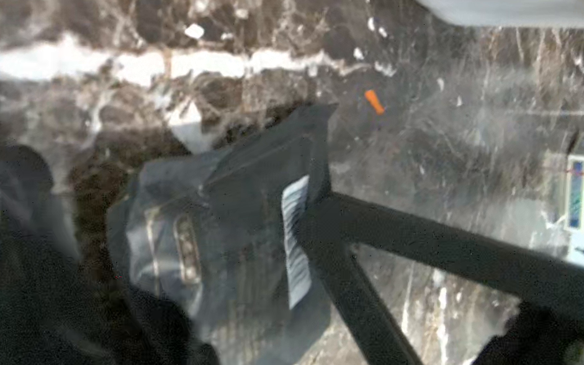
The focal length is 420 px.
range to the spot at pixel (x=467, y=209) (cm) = 28
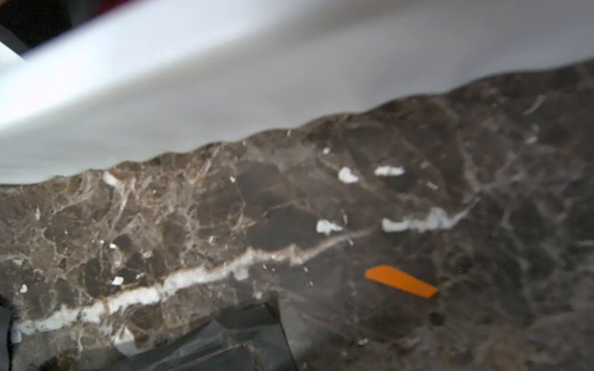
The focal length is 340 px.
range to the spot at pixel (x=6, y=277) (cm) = 13
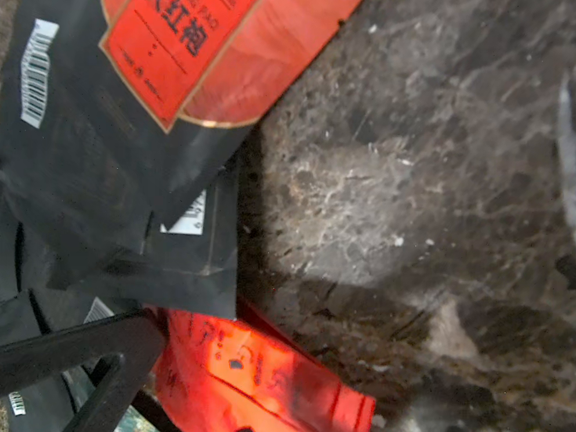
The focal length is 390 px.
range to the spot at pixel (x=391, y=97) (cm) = 10
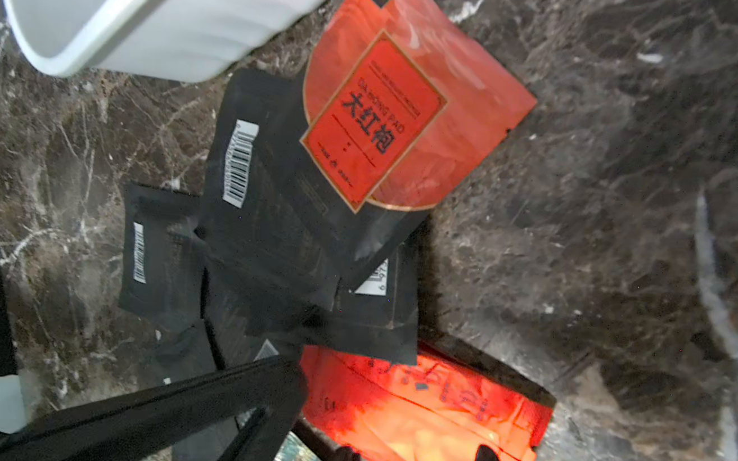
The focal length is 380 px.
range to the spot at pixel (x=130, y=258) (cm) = 27
